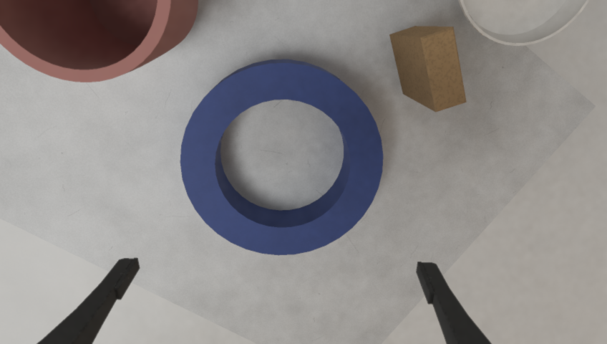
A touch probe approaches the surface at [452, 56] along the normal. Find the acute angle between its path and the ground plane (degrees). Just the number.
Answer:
90
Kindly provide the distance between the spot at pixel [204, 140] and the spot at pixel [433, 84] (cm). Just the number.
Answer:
12
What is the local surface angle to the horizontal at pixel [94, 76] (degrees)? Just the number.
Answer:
0
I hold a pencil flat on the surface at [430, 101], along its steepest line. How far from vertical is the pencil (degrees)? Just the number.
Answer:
1
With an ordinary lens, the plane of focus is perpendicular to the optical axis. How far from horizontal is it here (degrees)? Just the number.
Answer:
20
